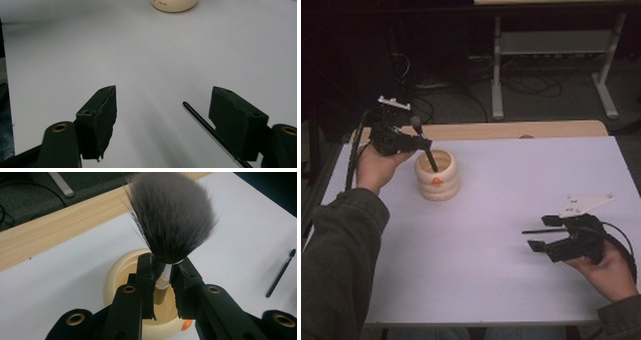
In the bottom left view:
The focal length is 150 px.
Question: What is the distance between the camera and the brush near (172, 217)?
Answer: 6.7 cm

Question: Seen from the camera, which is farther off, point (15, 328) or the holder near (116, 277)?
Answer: point (15, 328)

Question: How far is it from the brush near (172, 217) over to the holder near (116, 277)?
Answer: 11.0 cm

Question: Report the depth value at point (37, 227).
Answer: 30.4 cm

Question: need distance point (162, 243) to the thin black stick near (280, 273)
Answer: 37.5 cm

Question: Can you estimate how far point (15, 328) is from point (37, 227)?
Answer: 19.2 cm

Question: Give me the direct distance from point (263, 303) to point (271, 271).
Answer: 8.3 cm

